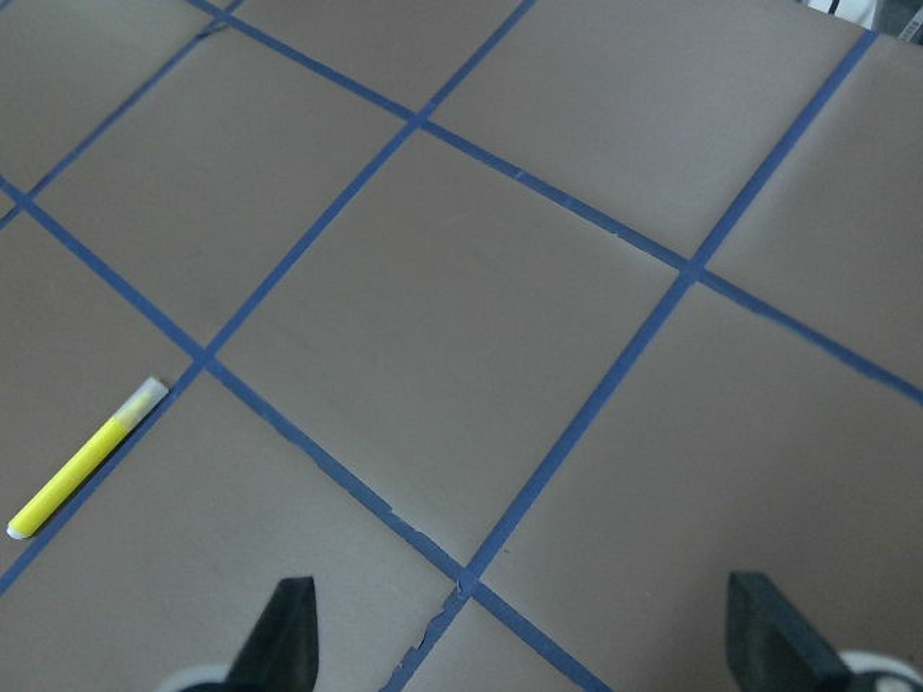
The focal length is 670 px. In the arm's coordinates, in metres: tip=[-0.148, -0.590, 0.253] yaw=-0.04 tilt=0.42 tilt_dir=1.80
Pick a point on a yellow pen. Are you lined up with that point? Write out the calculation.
Yellow pen: pixel (65, 482)
Where the gripper would land: (535, 565)
Gap right in the picture ≈ -0.313 m
Gap up in the picture ≈ 0.054 m
Picture right, in the arm's axes = (cos(yaw), sin(yaw)) = (cos(-0.04), sin(-0.04)) = (0.999, -0.040)
Picture up, in the arm's axes = (-sin(yaw), cos(yaw)) = (0.040, 0.999)
Move = gap right × picture right + gap up × picture up = -0.313 × (0.999, -0.040) + 0.054 × (0.040, 0.999) = (-0.311, 0.066) m
New position = tip + move = (-0.148, -0.590) + (-0.311, 0.066) = (-0.459, -0.524) m
Distance to move = √((-0.311)² + 0.066²) = 0.318 m
Lined up (within 0.02 m)? 0.318 ≥ 0.02, so no
